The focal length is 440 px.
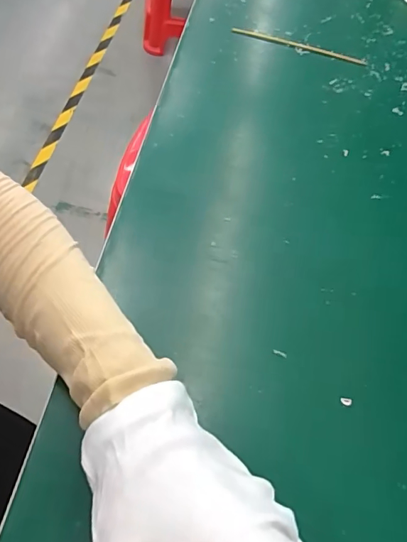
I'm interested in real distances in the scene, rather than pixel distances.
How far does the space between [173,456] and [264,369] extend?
0.11 metres

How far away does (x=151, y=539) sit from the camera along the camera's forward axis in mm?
189

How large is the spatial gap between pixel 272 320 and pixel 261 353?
0.03 metres

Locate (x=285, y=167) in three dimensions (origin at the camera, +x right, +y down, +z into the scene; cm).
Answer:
(6.9, -9.1, 37.6)

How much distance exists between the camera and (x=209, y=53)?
438mm

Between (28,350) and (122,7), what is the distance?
57.39 inches

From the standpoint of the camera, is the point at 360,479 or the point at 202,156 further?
the point at 202,156

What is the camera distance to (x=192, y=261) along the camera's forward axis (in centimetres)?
32.3

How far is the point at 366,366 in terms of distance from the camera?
306mm

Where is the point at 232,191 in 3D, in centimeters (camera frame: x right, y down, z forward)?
(2.3, -6.6, 35.6)

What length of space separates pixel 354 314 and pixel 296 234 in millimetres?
70

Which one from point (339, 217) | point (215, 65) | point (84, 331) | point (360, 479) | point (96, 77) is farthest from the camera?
point (96, 77)

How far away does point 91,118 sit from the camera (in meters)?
1.42

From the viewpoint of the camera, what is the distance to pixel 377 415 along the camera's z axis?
293mm

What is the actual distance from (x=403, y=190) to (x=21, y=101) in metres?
1.56

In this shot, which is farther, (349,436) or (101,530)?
(349,436)

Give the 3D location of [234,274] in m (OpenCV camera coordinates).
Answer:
(0.021, 0.000, 0.324)

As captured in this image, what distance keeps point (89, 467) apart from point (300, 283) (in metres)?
0.18

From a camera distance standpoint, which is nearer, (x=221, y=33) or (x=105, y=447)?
(x=105, y=447)

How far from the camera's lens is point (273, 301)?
1.047 feet

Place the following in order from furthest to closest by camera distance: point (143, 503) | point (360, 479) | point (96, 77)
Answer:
point (96, 77)
point (360, 479)
point (143, 503)

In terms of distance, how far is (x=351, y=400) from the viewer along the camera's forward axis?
294 mm
